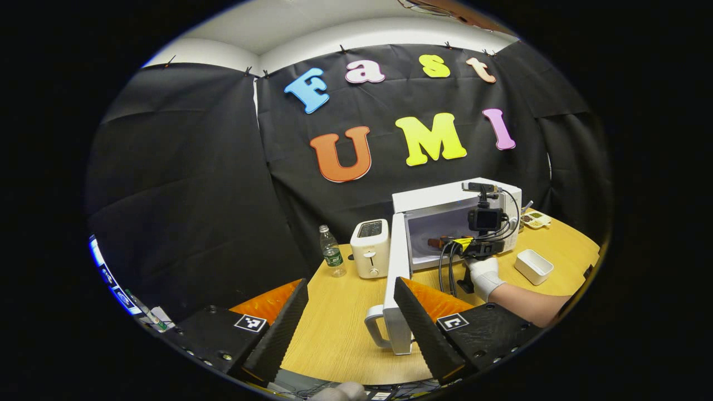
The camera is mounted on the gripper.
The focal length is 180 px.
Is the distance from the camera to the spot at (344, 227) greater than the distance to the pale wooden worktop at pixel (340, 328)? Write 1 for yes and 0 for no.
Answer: 1
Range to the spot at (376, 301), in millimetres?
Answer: 409 mm
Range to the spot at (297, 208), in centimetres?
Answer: 89.5 cm
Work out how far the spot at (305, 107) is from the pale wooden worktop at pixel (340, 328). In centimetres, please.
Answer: 105.8 cm
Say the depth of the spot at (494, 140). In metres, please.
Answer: 0.714 m
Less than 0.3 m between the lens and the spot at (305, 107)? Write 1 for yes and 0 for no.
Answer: 0
